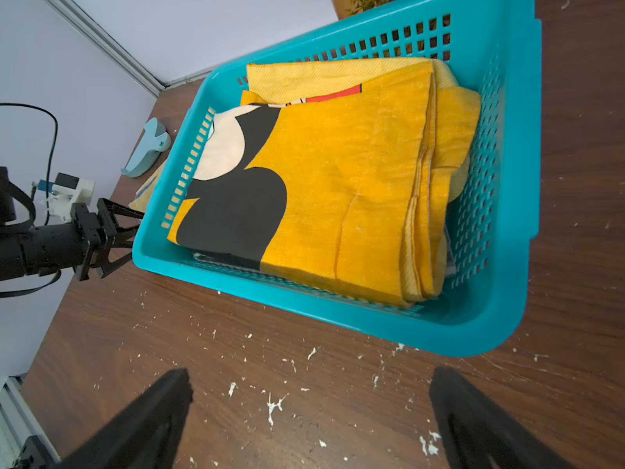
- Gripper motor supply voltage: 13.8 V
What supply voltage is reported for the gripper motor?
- The reported gripper motor supply voltage is 13.8 V.
- Measured only along the gripper's pointing direction, how far away from the fingertips is the basket at pixel (359, 321) in mm?
- 60 millimetres forward.
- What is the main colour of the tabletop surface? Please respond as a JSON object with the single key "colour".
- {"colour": "brown"}
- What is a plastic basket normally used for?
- A plastic basket is normally used for storing or carrying items.
- In which direction and by how much should the end effector translate sideways to align with the basket at pixel (359, 321) in mm?
- About 40 millimetres right.
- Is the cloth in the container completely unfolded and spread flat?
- No, it is folded.
